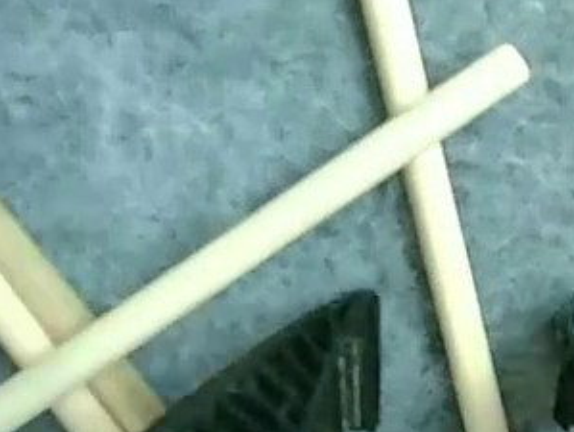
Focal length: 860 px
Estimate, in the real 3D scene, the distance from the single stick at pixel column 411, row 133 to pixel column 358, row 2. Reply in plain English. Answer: In the real scene, the single stick at pixel column 411, row 133 and pixel column 358, row 2 are separated by 1.8 cm, point to point.
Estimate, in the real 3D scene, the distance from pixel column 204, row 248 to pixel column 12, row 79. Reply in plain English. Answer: In the real scene, pixel column 204, row 248 and pixel column 12, row 79 are separated by 3.3 cm, point to point.
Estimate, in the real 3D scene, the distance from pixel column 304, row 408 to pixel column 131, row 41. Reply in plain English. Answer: In the real scene, pixel column 304, row 408 and pixel column 131, row 41 are separated by 5.1 cm, point to point.
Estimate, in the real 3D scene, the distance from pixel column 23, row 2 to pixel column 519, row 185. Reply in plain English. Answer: In the real scene, pixel column 23, row 2 and pixel column 519, row 185 are separated by 6.8 cm, point to point.
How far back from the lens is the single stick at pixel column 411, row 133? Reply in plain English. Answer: In this image, the depth of the single stick at pixel column 411, row 133 is roughly 10.9 cm.
